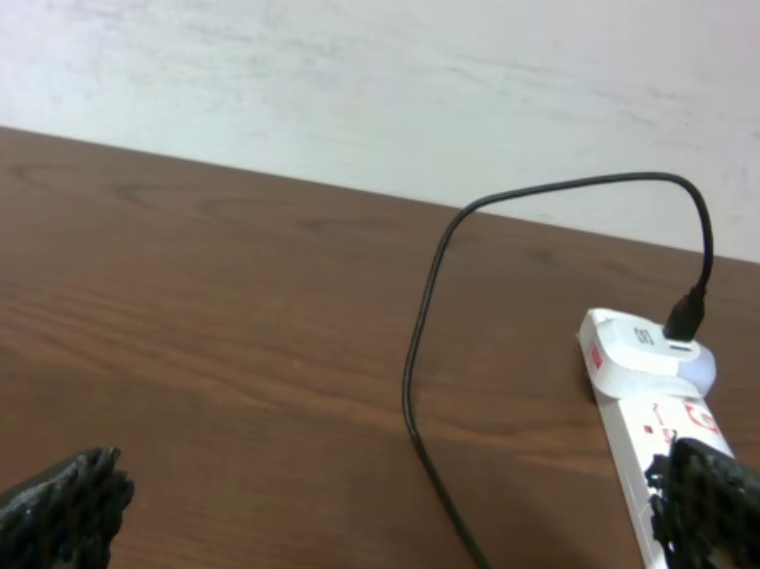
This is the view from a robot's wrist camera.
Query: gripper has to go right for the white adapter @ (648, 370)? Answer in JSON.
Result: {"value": true}
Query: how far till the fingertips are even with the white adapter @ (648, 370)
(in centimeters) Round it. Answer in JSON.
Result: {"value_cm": 20}
